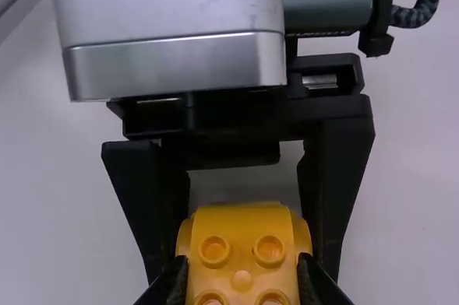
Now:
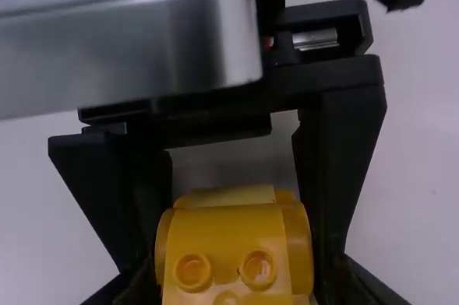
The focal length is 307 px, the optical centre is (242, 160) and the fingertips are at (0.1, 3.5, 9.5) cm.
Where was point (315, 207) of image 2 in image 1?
[315, 223]
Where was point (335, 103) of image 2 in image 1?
[333, 128]
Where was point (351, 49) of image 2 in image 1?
[347, 90]
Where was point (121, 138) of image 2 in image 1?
[159, 149]
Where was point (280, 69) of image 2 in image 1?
[292, 101]
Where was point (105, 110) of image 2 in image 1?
[147, 126]
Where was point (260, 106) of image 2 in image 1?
[273, 132]
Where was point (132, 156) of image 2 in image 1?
[163, 165]
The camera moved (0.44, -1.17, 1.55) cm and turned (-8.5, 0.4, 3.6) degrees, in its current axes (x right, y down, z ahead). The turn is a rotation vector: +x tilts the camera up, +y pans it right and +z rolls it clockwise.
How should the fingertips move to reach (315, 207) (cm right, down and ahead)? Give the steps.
Match in image 1: (315, 223)
Lens distortion: small
Corrected for the turn = (315, 223) rotated by (8.5, -0.4, -3.6) degrees = (314, 172)
Disparity in y = 172 − 207 = -35 px
Pixels from centre = 172 − 160 = 12 px
Depth = (focal length × move down − pixels from centre × move ahead) / disparity = (307 × (-1.17) − 12 × 1.55) / (-35) = (-359.19 − 18.6) / (-35) = -377.79 / (-35) = 10.8 cm
Right of the camera = (x − centre x) × depth / focal length = (315 − 242) × 10.8 / 307 = 2.6 cm
Down from the camera = (y − centre y) × depth / focal length = (207 − 160) × 10.8 / 307 = 1.7 cm
From the fingertips = (right, down, depth) − fingertips = (2.6, 1.7, 10.8) − (0.1, 3.5, 9.5) = (2.5, -1.8, 1.3) cm
Between the fingers? no
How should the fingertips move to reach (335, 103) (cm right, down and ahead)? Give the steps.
Match in image 1: (333, 128)
Lens distortion: small
Corrected for the turn = (333, 128) rotated by (8.5, -0.4, -3.6) degrees = (330, 75)
Disparity in y = 75 − 103 = -28 px
Pixels from centre = 75 − 160 = -85 px
Depth = (focal length × move down − pixels from centre × move ahead) / disparity = (307 × (-1.17) − (-85) × 1.55) / (-28) = (-359.19 − (-131.75)) / (-28) = -227.44 / (-28) = 8.1 cm
Right of the camera = (x − centre x) × depth / focal length = (335 − 242) × 8.1 / 307 = 2.5 cm
Down from the camera = (y − centre y) × depth / focal length = (103 − 160) × 8.1 / 307 = -1.5 cm
From the fingertips = (right, down, depth) − fingertips = (2.5, -1.5, 8.1) − (0.1, 3.5, 9.5) = (2.4, -5.0, -1.4) cm
Between the fingers? no
